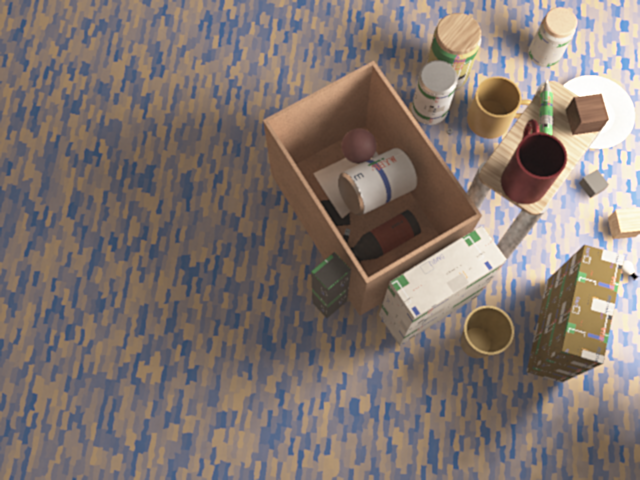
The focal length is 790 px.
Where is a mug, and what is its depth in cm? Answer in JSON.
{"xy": [495, 102], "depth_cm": 146.2}
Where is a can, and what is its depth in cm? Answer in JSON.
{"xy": [377, 181], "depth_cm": 123.4}
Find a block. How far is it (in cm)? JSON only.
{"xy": [587, 114], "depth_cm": 113.7}
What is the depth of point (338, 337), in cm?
133.3
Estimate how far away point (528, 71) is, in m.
1.49
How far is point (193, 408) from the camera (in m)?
1.30
